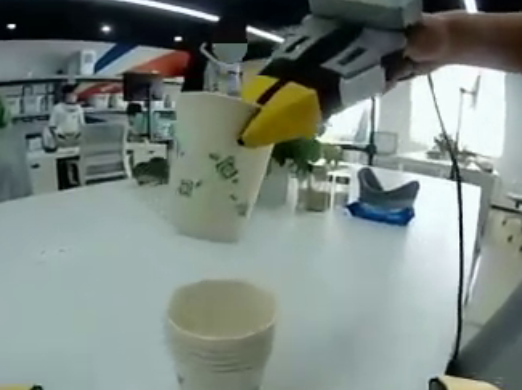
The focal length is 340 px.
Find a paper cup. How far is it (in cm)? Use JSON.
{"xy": [216, 174], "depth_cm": 19.3}
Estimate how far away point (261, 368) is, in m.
0.20
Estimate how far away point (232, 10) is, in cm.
456.5
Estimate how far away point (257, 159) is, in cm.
19.9
